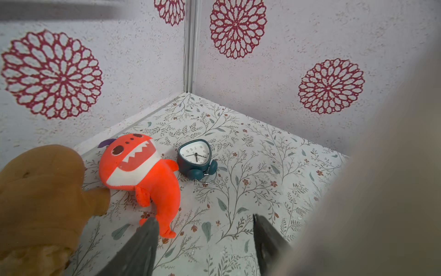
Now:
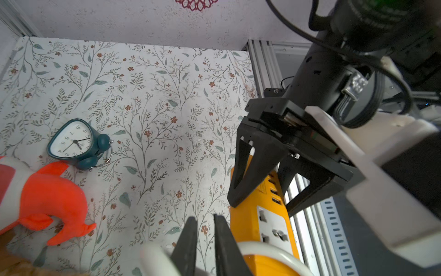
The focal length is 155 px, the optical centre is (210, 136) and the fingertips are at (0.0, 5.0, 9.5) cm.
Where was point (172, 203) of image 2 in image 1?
[254, 272]
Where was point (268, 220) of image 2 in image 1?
out of view
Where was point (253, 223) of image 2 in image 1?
out of view
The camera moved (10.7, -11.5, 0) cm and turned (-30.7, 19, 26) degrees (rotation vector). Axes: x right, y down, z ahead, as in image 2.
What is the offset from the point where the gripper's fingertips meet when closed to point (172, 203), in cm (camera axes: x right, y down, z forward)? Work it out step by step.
In image 1: (254, 272)
Lens distortion: small
Corrected for the turn = (254, 272) rotated by (30.7, -19, -26) degrees = (223, 150)
Parallax in y = 150 - 203 = -53 px
Pixels from centre = 150 - 136 = 14 px
Depth = (focal length * move down - pixels from centre * move ahead) / parallax = (155 * (-11.5) - 14 * 0) / (-53) = (-1782.5 - 0) / (-53) = -1782.5 / (-53) = 33.6 cm
Right of the camera: about -8.2 cm
Down from the camera: about 13.7 cm
Offset = (right, down, depth) - fingertips = (-8.2, 13.7, 33.6) - (0.0, 5.0, 9.5) = (-8.2, 8.7, 24.1) cm
Would closing now pinch that exact spot? no
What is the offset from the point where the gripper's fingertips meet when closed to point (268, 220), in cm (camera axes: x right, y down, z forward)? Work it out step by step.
In image 1: out of view, so can't triangulate
Depth: about 13.6 cm
Right of the camera: about 5.2 cm
Down from the camera: about 6.9 cm
Offset = (right, down, depth) - fingertips = (5.2, 6.9, 13.6) - (0.0, 5.0, 9.5) = (5.2, 1.9, 4.1) cm
Would closing now pinch that exact spot? no
